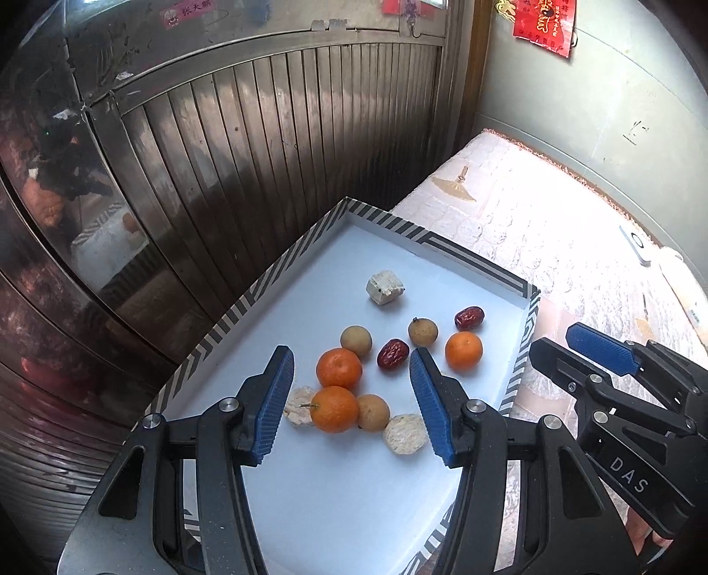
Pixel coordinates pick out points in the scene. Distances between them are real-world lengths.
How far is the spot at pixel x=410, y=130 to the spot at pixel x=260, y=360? about 53.0 centimeters
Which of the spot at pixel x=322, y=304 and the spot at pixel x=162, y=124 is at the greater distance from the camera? the spot at pixel x=322, y=304
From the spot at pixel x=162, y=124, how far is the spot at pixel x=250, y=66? about 9.9 centimeters
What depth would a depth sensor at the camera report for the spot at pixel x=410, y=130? about 50.2 centimeters
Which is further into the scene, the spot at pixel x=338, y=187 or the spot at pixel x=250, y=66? the spot at pixel x=338, y=187
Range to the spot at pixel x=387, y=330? about 23.3 centimeters
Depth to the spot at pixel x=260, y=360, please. about 21.8 centimeters
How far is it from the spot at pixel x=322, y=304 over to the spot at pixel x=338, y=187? about 23.6 centimeters
